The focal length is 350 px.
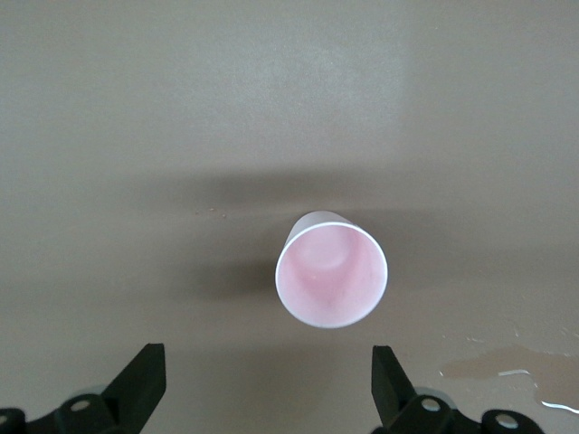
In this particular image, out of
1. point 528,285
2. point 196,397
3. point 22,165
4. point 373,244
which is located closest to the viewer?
point 373,244

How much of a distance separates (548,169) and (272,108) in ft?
0.80

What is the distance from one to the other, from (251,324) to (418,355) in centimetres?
16.9

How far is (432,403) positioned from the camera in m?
0.10

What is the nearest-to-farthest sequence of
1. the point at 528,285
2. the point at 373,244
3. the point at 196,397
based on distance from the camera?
the point at 373,244
the point at 528,285
the point at 196,397

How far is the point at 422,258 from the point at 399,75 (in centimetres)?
16.0

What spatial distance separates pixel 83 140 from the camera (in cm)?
28.7

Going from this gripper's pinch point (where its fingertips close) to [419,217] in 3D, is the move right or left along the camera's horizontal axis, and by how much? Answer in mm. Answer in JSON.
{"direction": "right", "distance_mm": 123}

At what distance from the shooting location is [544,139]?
0.30m

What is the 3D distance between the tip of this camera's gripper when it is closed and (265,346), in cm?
18.7

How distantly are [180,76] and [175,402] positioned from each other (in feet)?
1.02

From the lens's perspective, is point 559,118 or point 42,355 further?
point 42,355

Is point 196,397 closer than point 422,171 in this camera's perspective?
No

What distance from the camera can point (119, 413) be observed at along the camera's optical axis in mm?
113

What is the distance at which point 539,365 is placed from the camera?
35.4 cm

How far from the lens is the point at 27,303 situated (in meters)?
0.32

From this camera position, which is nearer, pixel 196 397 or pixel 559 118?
pixel 559 118

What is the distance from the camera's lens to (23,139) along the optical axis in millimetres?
285

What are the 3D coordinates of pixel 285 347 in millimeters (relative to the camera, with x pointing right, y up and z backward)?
(-7, -124, -341)

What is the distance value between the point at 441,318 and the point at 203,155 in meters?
0.27

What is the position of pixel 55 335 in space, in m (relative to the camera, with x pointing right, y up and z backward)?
(-0.226, -0.110, -0.331)

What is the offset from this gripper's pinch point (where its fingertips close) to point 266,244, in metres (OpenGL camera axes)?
(-0.013, 0.041, -0.150)

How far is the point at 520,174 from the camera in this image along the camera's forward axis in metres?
0.30

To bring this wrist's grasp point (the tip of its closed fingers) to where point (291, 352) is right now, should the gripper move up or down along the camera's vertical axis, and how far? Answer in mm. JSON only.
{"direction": "down", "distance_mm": 66}

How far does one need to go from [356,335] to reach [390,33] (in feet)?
0.88

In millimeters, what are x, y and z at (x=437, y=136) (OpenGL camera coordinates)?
(122, 71, -294)

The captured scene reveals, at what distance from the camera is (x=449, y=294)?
1.087 ft
